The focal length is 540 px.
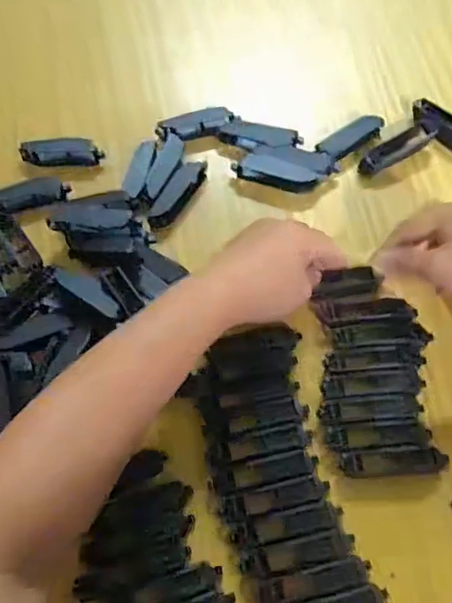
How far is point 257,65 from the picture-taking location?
1.853ft

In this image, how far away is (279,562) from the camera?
1.130ft

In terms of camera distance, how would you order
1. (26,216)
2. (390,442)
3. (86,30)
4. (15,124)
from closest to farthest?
(390,442)
(26,216)
(15,124)
(86,30)

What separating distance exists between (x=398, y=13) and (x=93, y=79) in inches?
12.38

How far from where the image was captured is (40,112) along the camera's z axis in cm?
52.6

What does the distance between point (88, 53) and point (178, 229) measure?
0.241 meters

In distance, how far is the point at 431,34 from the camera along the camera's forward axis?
558 mm

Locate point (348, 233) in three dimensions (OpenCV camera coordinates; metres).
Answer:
(0.102, -0.056, 0.460)

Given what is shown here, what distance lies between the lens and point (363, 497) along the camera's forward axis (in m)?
0.363

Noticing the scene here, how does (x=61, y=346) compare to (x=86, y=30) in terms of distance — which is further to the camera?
(x=86, y=30)

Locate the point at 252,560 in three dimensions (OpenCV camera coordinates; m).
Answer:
(0.017, 0.170, 0.344)

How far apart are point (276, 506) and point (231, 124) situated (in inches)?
13.14

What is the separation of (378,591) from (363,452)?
88mm

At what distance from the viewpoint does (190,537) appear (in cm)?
35.1

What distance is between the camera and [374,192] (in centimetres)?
47.7

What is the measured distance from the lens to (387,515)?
359 mm

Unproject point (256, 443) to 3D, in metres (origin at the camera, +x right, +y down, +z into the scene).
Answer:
(0.022, 0.101, 0.378)

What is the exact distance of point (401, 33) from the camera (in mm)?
563

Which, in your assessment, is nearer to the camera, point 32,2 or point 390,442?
point 390,442

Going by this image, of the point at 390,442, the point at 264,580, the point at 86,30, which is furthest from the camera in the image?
the point at 86,30

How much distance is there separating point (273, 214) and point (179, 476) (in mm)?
239
